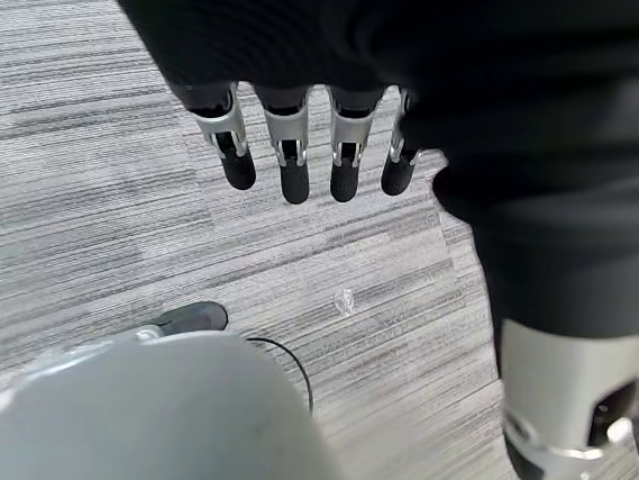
Prompt: Find the distance between the surface at (158,310) and the surface at (591,135). (Unit: millimetres)
Response: 567 millimeters

Prompt: Camera distance of the surface at (7,97), in millimetres?
Response: 517 millimeters

Prompt: How much distance separates the camera from the surface at (209,108), in millimetres?
Response: 119 millimeters

Prompt: For this image, determine the depth of the surface at (591,135). (Unit: millimetres)
Response: 45 millimeters

